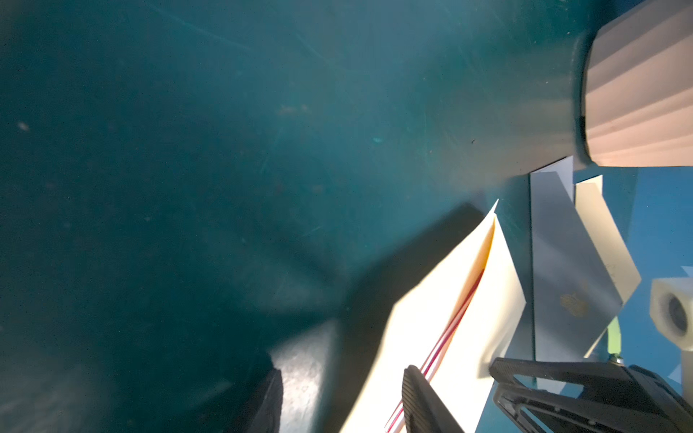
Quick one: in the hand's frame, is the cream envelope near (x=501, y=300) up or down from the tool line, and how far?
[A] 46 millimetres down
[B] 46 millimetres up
[A]
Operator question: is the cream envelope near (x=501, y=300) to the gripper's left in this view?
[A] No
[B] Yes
[A]
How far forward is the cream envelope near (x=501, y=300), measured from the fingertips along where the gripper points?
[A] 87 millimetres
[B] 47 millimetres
[A]
